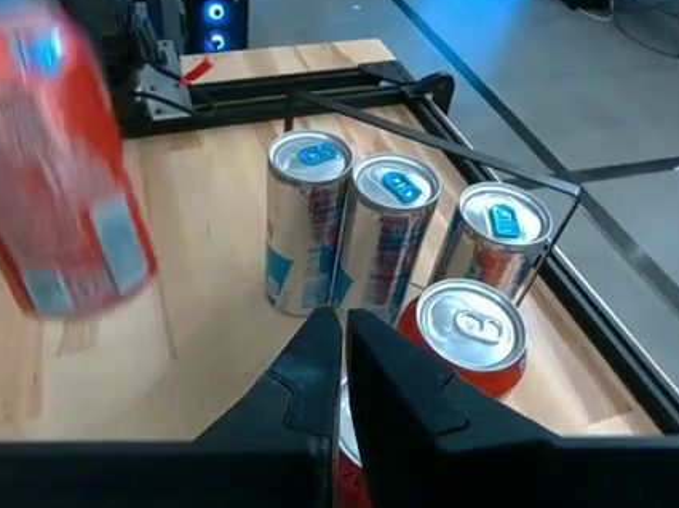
Query: If this photo were flipped left to right, would the blue-and-silver can at (309, 154) appear to the right or left of the blue-topped can at (500, 227)?
[A] left
[B] right
Result: [B]
Query: Which half of the frame is the worse place to drop a tool that must not touch the red can at (10, 93), right or left?
[A] left
[B] right
Result: [A]
Query: From the camera's view, which way should the orange can at (460, 320) be slid if it is meant to get closer to the red can at (10, 93) sideways: left or right?
[A] right
[B] left
Result: [B]
Query: Suppose a half-photo thumbnail must include the blue-topped can at (500, 227). Which half, right or left, should it show?
[A] right
[B] left
Result: [A]
Query: If the orange can at (460, 320) were moved halfway toward the blue-and-silver can at (309, 154), would it then be right of the blue-and-silver can at (309, 154) in the camera's view?
[A] yes
[B] no
Result: [A]
Query: If you slide a sheet of paper up over the printed photo from its bottom edge, which of the orange can at (460, 320) or the blue-topped can at (500, 227) gets hidden first?
[A] the blue-topped can
[B] the orange can
Result: [B]
